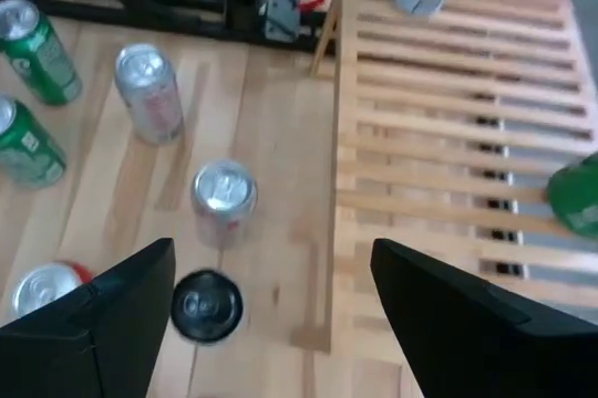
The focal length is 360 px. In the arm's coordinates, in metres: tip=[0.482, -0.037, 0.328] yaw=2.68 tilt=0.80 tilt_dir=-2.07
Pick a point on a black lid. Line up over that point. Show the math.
Black lid: pixel (208, 305)
Going straight down, the gripper lands at: (245, 336)
Offset right in the image ≈ -0.033 m
Offset up in the image ≈ 0.010 m
Image right, in the arm's axes = (cos(yaw), sin(yaw)) = (cos(2.68), sin(2.68)) = (-0.895, 0.445)
Image up, in the arm's axes = (-sin(yaw), cos(yaw)) = (-0.445, -0.895)
Move = offset right × image right + offset up × image up = -0.033 × (-0.895, 0.445) + 0.010 × (-0.445, -0.895) = (0.025, -0.024) m
Goal = tip + move = (0.482, -0.037) + (0.025, -0.024) = (0.507, -0.061) m
Length of the move = √(0.025² + (-0.024)²) = 0.035 m
Already lined up (within 0.02 m)? 0.035 ≥ 0.02, so no
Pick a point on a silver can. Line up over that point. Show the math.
Silver can: pixel (146, 83)
Going straight down, the gripper lands at: (245, 336)
Offset right in the image ≈ -0.110 m
Offset up in the image ≈ 0.234 m
Image right, in the arm's axes = (cos(yaw), sin(yaw)) = (cos(2.68), sin(2.68)) = (-0.895, 0.445)
Image up, in the arm's axes = (-sin(yaw), cos(yaw)) = (-0.445, -0.895)
Move = offset right × image right + offset up × image up = -0.110 × (-0.895, 0.445) + 0.234 × (-0.445, -0.895) = (-0.006, -0.258) m
Goal = tip + move = (0.482, -0.037) + (-0.006, -0.258) = (0.476, -0.295) m
Length of the move = √((-0.006)² + (-0.258)²) = 0.258 m
Already lined up (within 0.02 m)? 0.258 ≥ 0.02, so no
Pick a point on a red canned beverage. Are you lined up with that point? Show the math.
Red canned beverage: pixel (55, 278)
Going straight down, the gripper lands at: (245, 336)
Offset right in the image ≈ -0.161 m
Offset up in the image ≈ 0.034 m
Image right, in the arm's axes = (cos(yaw), sin(yaw)) = (cos(2.68), sin(2.68)) = (-0.895, 0.445)
Image up, in the arm's axes = (-sin(yaw), cos(yaw)) = (-0.445, -0.895)
Move = offset right × image right + offset up × image up = -0.161 × (-0.895, 0.445) + 0.034 × (-0.445, -0.895) = (0.129, -0.102) m
Goal = tip + move = (0.482, -0.037) + (0.129, -0.102) = (0.611, -0.139) m
Length of the move = √(0.129² + (-0.102)²) = 0.164 m
Lined up (within 0.02 m)? 0.164 ≥ 0.02, so no
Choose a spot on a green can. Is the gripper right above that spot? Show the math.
Green can: pixel (26, 39)
Going straight down, the gripper lands at: (245, 336)
Offset right in the image ≈ -0.244 m
Offset up in the image ≈ 0.284 m
Image right, in the arm's axes = (cos(yaw), sin(yaw)) = (cos(2.68), sin(2.68)) = (-0.895, 0.445)
Image up, in the arm's axes = (-sin(yaw), cos(yaw)) = (-0.445, -0.895)
Move = offset right × image right + offset up × image up = -0.244 × (-0.895, 0.445) + 0.284 × (-0.445, -0.895) = (0.092, -0.363) m
Goal = tip + move = (0.482, -0.037) + (0.092, -0.363) = (0.574, -0.400) m
Length of the move = √(0.092² + (-0.363)²) = 0.374 m
Lined up (within 0.02 m)? 0.374 ≥ 0.02, so no
